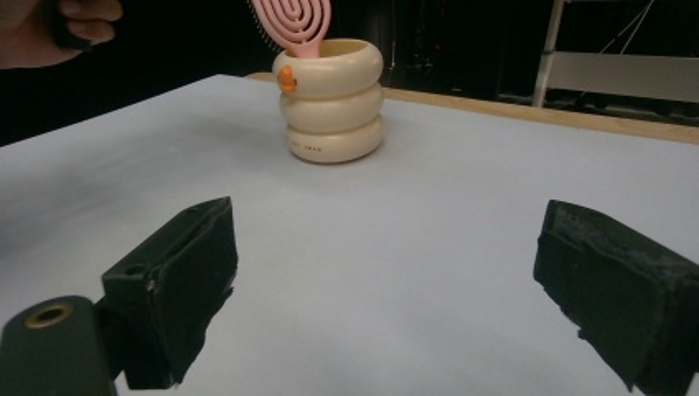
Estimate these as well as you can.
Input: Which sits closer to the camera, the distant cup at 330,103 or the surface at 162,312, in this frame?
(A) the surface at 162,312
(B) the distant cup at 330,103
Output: (A) the surface at 162,312
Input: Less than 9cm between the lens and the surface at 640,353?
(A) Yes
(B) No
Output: (A) Yes
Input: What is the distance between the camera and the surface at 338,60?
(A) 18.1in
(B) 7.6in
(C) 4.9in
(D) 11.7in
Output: (D) 11.7in
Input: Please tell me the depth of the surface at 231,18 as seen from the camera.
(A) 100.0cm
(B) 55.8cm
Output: (A) 100.0cm
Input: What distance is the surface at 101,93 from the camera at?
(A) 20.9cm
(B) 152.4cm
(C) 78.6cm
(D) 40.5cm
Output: (C) 78.6cm
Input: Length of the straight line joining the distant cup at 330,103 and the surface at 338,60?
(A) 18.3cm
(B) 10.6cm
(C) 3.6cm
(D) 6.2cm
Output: (C) 3.6cm
